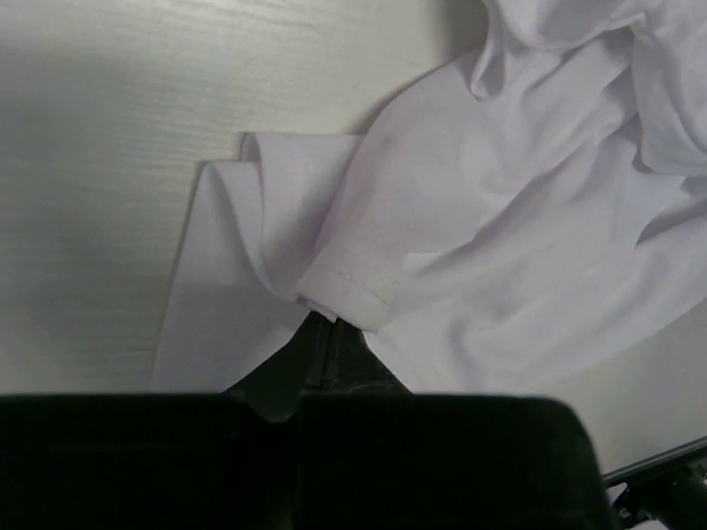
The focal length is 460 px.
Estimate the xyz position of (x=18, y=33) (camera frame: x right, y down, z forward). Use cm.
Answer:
(-7.9, -5.4, 10.6)

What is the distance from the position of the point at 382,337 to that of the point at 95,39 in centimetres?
14.4

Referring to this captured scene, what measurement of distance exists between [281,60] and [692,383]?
470 mm

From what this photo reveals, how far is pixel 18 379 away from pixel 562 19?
0.21 meters

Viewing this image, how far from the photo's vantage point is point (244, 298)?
165 millimetres

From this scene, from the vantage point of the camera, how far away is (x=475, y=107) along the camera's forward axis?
0.16 meters

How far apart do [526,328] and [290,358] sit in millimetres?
163

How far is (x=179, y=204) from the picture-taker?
14.0cm

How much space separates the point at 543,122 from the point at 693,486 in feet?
1.62

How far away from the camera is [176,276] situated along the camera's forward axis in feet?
0.49

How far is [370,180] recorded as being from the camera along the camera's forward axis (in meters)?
0.15

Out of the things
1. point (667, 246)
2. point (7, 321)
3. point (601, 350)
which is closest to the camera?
point (7, 321)

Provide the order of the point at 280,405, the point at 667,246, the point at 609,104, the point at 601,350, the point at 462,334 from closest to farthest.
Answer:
the point at 280,405
the point at 609,104
the point at 462,334
the point at 667,246
the point at 601,350

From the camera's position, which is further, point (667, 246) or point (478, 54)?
point (667, 246)

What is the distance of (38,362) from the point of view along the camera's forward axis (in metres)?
0.14

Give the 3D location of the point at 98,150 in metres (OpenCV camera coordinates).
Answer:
(-0.070, -0.031, 0.124)

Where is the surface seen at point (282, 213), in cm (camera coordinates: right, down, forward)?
(-2.3, -1.7, 15.1)

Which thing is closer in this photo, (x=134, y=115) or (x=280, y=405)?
(x=280, y=405)

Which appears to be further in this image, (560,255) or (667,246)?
(667,246)

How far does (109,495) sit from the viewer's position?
3.0cm

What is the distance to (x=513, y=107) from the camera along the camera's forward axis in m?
0.17

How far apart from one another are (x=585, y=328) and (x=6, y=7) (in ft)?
0.86

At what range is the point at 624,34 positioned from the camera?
0.556ft
